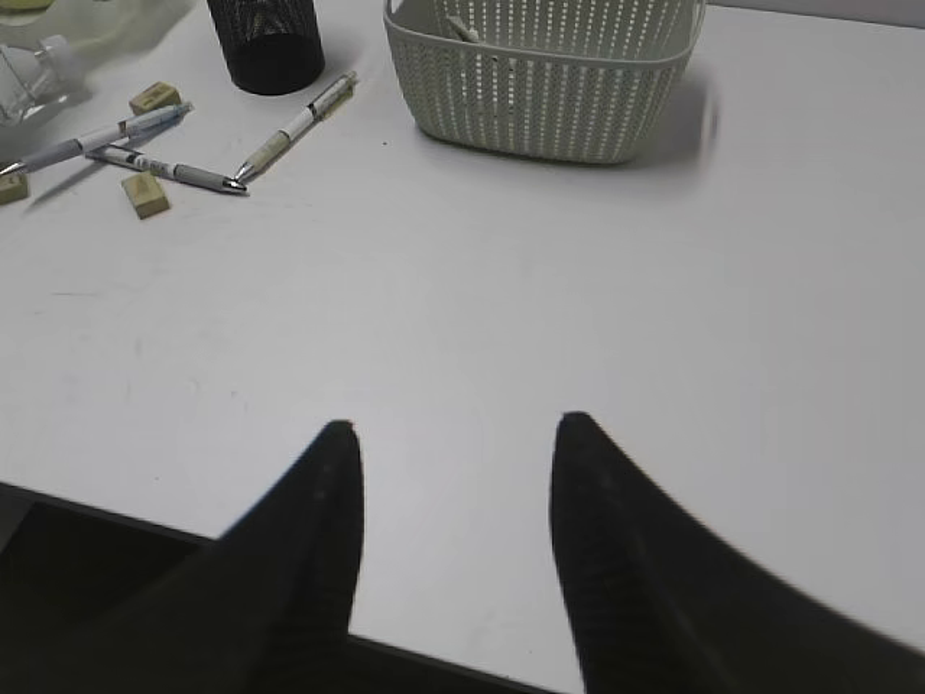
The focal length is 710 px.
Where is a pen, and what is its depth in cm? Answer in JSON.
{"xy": [320, 109], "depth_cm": 54.7}
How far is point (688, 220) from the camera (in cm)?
47.0
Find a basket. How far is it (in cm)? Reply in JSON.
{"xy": [567, 80], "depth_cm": 44.4}
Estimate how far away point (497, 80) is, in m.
0.46
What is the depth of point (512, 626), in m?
0.32
